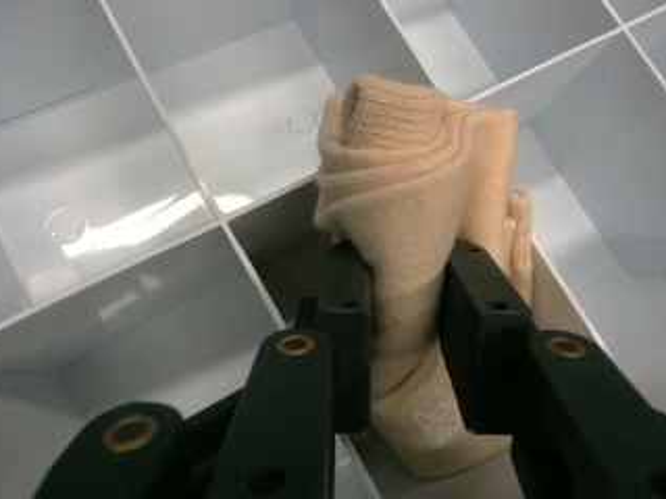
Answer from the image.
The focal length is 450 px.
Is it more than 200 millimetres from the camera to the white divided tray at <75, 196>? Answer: no
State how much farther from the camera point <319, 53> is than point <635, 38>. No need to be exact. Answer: 35 millimetres
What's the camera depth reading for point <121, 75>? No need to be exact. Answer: 157 millimetres
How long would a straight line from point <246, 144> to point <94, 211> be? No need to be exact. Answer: 54 millimetres
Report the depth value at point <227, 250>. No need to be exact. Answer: 116 millimetres
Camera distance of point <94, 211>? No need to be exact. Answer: 149 millimetres
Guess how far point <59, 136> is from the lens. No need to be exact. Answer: 154 millimetres
